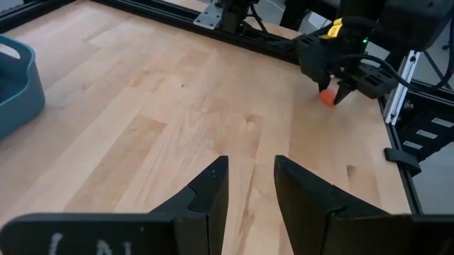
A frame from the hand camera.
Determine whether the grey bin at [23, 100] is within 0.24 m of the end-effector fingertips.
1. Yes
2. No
2
